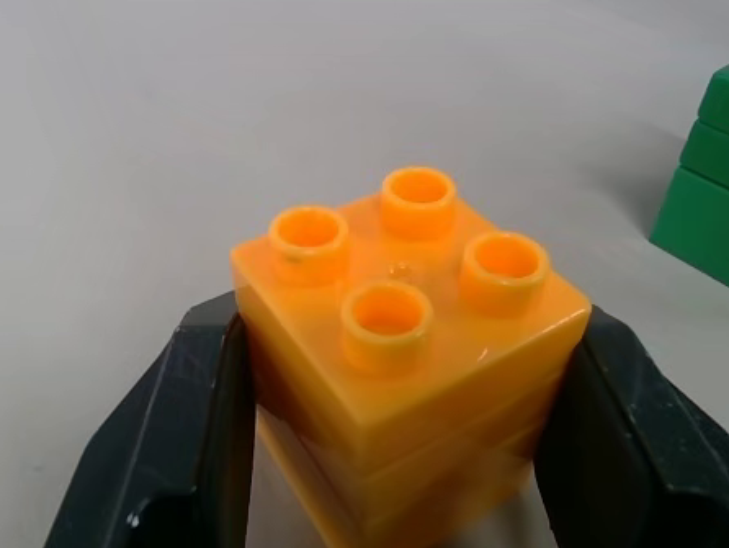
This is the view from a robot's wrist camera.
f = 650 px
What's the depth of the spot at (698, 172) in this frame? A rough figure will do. 5 in
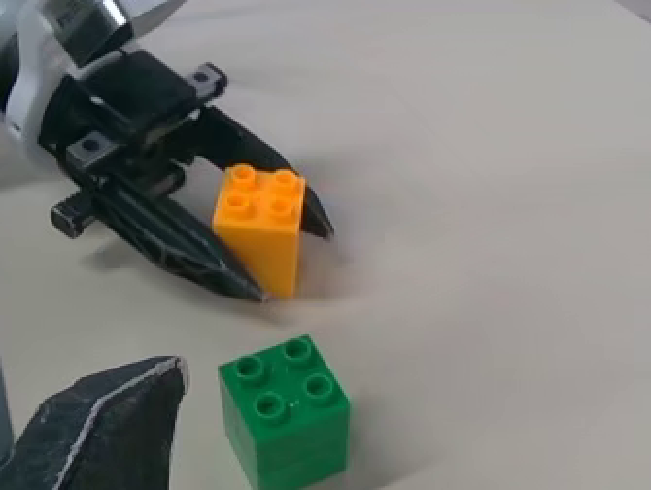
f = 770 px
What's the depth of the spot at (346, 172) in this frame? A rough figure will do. 14 in
